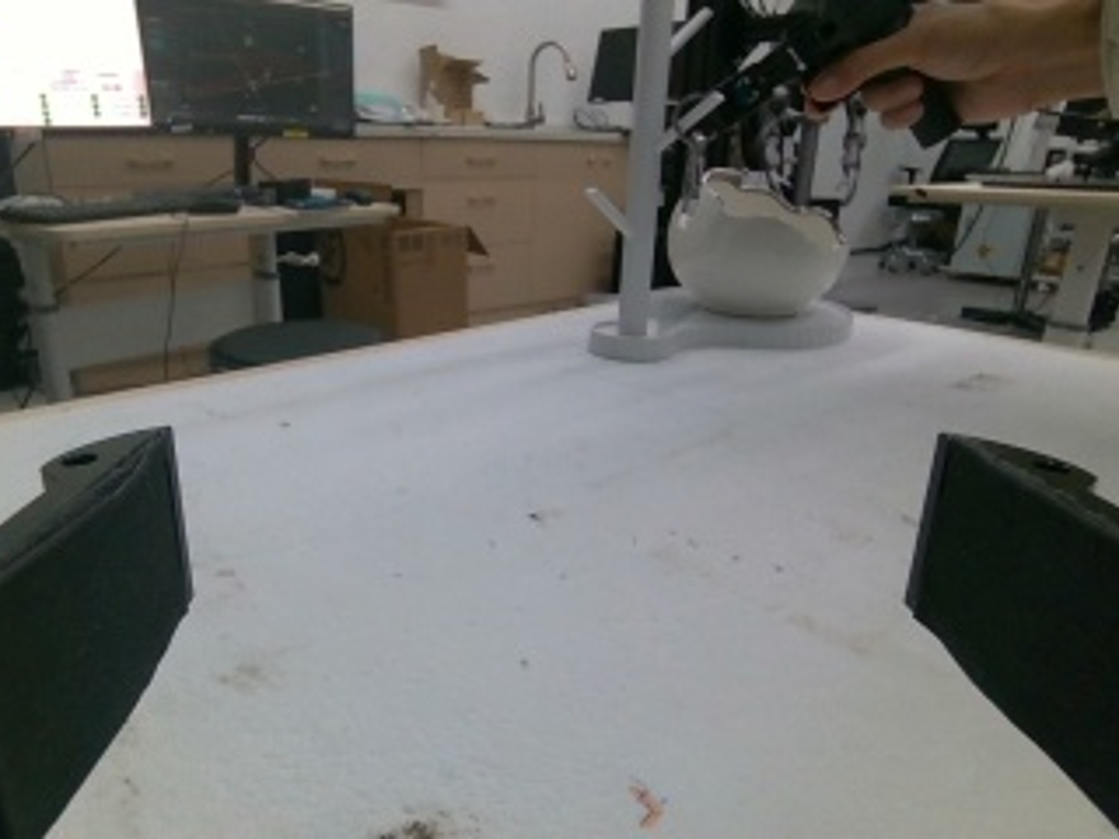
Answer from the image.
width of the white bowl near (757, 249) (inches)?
4.9
